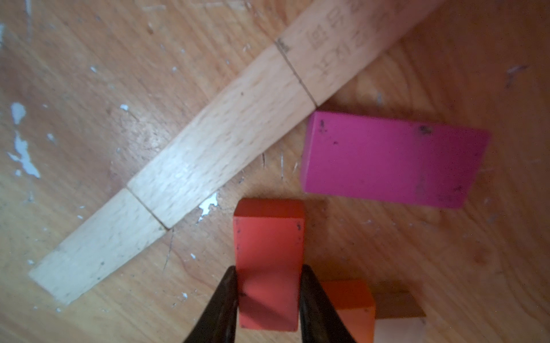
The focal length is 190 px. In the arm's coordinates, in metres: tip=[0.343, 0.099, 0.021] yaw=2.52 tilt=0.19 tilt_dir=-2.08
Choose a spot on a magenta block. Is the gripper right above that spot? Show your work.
Magenta block: pixel (392, 157)
Going straight down, the gripper lands at: (271, 277)
Gap right in the picture ≈ 0.042 m
Gap up in the picture ≈ 0.060 m
Picture right, in the arm's axes = (cos(yaw), sin(yaw)) = (cos(2.52), sin(2.52)) = (-0.813, 0.582)
Picture up, in the arm's axes = (-sin(yaw), cos(yaw)) = (-0.582, -0.813)
Move = gap right × picture right + gap up × picture up = 0.042 × (-0.813, 0.582) + 0.060 × (-0.582, -0.813) = (-0.069, -0.024) m
Goal = tip + move = (0.343, 0.099) + (-0.069, -0.024) = (0.274, 0.075) m
Distance to move = √((-0.069)² + (-0.024)²) = 0.073 m
Lined up (within 0.02 m)? 0.073 ≥ 0.02, so no
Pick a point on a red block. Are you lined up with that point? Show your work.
Red block: pixel (267, 237)
Going straight down, the gripper lands at: (271, 277)
Gap right in the picture ≈ -0.002 m
Gap up in the picture ≈ 0.027 m
Picture right, in the arm's axes = (cos(yaw), sin(yaw)) = (cos(2.52), sin(2.52)) = (-0.813, 0.582)
Picture up, in the arm's axes = (-sin(yaw), cos(yaw)) = (-0.582, -0.813)
Move = gap right × picture right + gap up × picture up = -0.002 × (-0.813, 0.582) + 0.027 × (-0.582, -0.813) = (-0.014, -0.023) m
Goal = tip + move = (0.343, 0.099) + (-0.014, -0.023) = (0.329, 0.076) m
Distance to move = √((-0.014)² + (-0.023)²) = 0.027 m
Lined up (within 0.02 m)? 0.027 ≥ 0.02, so no
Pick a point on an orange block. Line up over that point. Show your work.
Orange block: pixel (348, 302)
Going straight down, the gripper lands at: (271, 277)
Gap right in the picture ≈ 0.037 m
Gap up in the picture ≈ -0.008 m
Picture right, in the arm's axes = (cos(yaw), sin(yaw)) = (cos(2.52), sin(2.52)) = (-0.813, 0.582)
Picture up, in the arm's axes = (-sin(yaw), cos(yaw)) = (-0.582, -0.813)
Move = gap right × picture right + gap up × picture up = 0.037 × (-0.813, 0.582) + (-0.008) × (-0.582, -0.813) = (-0.025, 0.028) m
Goal = tip + move = (0.343, 0.099) + (-0.025, 0.028) = (0.318, 0.127) m
Distance to move = √((-0.025)² + 0.028²) = 0.038 m
Lined up before moving (within 0.02 m)? 0.038 ≥ 0.02, so no
